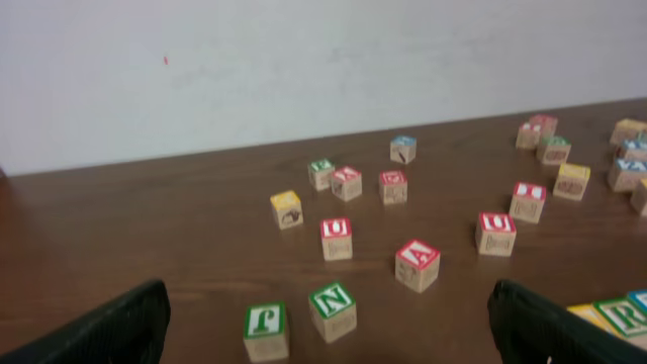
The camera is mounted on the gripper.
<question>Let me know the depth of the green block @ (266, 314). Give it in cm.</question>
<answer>Looks like 25.4 cm.</answer>
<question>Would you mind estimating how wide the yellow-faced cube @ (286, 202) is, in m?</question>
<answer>It's about 0.033 m across.</answer>
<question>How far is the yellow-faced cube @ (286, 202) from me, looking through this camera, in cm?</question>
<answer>About 38.8 cm.</answer>
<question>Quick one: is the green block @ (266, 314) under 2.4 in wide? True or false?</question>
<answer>True.</answer>
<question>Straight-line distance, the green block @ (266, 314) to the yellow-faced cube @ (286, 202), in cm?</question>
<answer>They're about 15.5 cm apart.</answer>
